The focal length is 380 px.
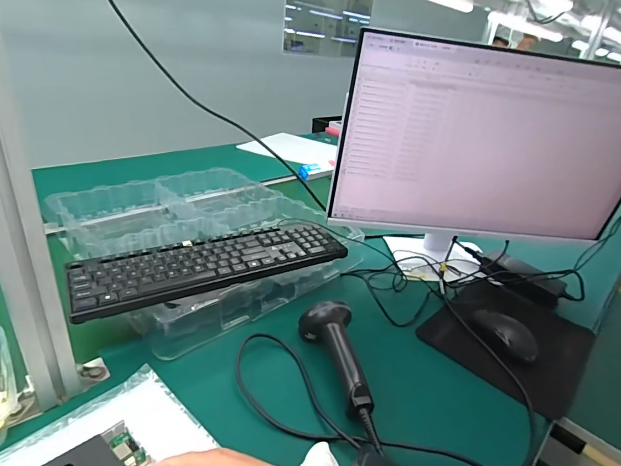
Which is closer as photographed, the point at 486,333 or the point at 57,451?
the point at 57,451

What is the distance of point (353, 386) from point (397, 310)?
0.223m

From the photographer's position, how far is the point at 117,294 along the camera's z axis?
0.474 meters

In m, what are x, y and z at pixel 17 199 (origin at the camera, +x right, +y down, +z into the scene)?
(-0.247, -0.028, 0.322)

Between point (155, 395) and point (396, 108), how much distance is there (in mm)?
503

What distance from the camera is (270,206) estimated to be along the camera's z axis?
87.6 cm

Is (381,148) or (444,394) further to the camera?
(381,148)

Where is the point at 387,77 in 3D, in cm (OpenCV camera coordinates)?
(11.3, -22.7, 55.6)

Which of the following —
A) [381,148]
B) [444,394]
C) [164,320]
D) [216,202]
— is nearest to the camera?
[164,320]

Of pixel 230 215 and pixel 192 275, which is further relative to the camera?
pixel 230 215

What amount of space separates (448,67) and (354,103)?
0.143m

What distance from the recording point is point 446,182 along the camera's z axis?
92.7 centimetres

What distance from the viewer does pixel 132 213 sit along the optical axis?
2.794 ft

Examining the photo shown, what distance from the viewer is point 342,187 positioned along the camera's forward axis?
646 millimetres

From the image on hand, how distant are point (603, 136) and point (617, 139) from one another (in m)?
0.024

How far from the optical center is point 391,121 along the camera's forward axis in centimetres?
58.7

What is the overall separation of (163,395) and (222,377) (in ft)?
0.249

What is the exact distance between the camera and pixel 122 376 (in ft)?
1.508

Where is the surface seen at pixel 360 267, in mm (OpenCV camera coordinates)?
(99, 68, 755)

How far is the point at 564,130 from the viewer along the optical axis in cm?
72.7

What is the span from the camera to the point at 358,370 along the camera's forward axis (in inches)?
17.98

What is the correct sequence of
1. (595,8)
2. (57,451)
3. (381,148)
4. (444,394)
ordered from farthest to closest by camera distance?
(595,8)
(381,148)
(444,394)
(57,451)

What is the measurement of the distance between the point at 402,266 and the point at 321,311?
0.296m
